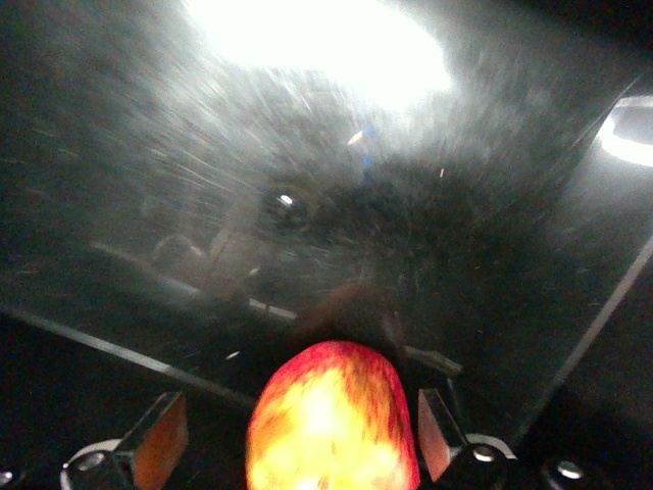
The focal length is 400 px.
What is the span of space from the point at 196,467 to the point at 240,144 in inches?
5.70

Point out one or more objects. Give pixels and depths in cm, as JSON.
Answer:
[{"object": "apple", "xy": [333, 419], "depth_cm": 14.3}]

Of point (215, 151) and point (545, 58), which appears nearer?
point (545, 58)

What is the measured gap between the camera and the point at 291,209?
0.576 feet

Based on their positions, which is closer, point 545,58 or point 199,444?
point 545,58

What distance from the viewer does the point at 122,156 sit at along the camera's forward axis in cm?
17.6

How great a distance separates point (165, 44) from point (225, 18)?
2.7cm

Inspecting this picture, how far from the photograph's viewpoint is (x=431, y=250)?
17.3 centimetres

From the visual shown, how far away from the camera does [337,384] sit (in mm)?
154

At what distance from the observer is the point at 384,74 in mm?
152

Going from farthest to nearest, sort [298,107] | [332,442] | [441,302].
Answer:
[441,302] → [298,107] → [332,442]

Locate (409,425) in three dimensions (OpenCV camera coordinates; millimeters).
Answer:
(32, 70, 158)

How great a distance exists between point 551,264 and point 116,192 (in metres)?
0.196

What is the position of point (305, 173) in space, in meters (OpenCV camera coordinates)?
(-0.010, -0.033, 0.169)

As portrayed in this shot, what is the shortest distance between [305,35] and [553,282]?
145mm

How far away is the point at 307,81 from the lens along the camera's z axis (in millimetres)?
156

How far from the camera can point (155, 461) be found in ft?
0.404

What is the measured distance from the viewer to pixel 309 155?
6.55 inches
